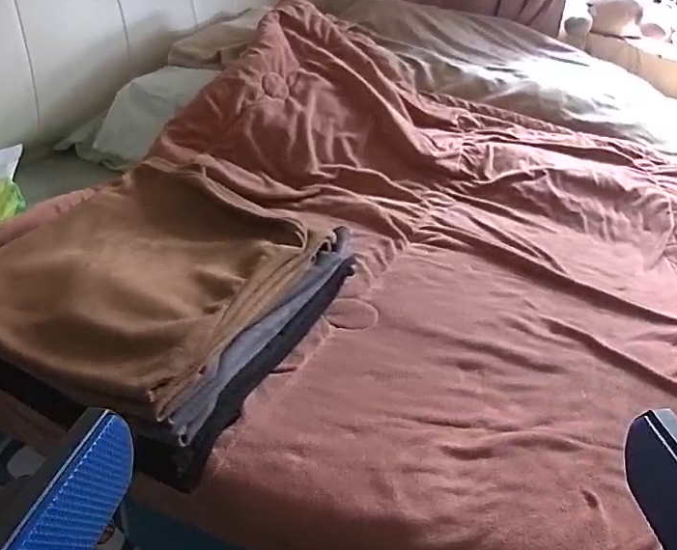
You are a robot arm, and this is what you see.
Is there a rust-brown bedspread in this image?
yes
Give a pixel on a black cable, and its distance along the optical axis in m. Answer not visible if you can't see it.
not visible
